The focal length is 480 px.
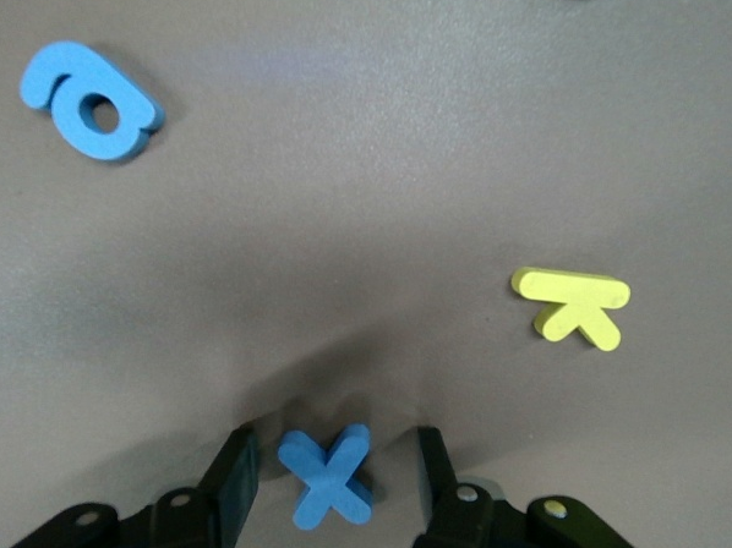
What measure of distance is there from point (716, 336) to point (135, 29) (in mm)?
197

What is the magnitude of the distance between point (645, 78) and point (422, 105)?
0.212 ft

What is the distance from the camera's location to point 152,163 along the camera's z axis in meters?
0.14

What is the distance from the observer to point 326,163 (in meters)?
0.14

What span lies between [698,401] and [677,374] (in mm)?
12

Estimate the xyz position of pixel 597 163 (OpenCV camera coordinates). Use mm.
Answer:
(68, -33, 139)

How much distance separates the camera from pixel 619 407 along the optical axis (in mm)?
153

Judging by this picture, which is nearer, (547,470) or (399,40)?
(399,40)

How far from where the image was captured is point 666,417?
15.4 centimetres

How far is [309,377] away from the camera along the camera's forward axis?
149 mm

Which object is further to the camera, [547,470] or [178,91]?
[547,470]

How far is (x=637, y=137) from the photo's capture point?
5.42 inches

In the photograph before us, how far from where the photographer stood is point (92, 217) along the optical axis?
139 mm

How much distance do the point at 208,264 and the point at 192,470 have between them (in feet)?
0.23

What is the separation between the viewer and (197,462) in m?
0.15

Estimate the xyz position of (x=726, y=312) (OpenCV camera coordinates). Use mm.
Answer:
(114, 12, 148)

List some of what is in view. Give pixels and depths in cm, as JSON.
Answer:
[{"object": "yellow letter", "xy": [573, 307], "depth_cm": 13.8}]
